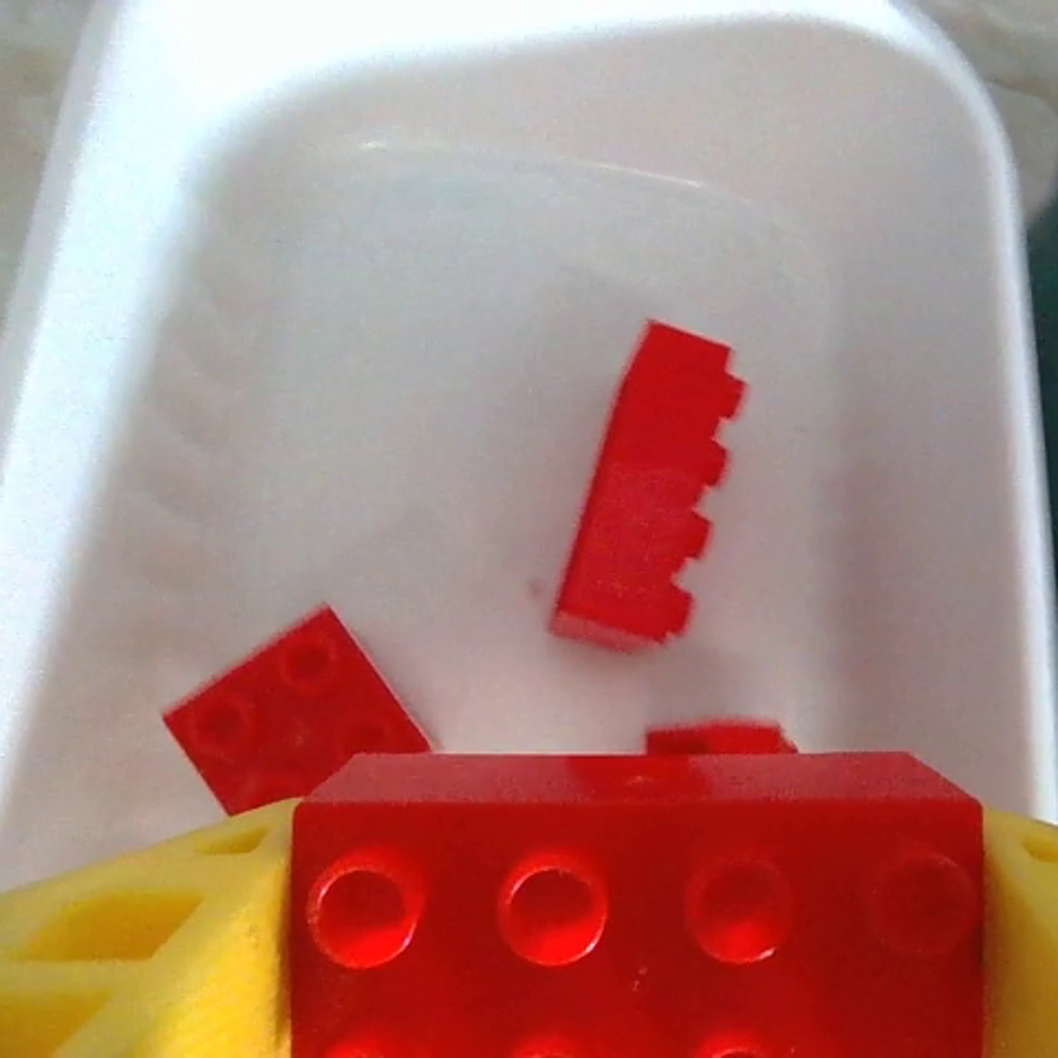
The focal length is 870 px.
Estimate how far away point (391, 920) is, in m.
0.074
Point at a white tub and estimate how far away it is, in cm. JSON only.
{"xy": [382, 331], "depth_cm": 19.9}
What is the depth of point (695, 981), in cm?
7.5
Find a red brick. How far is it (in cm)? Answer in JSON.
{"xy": [640, 858], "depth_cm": 7.6}
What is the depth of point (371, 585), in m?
0.187
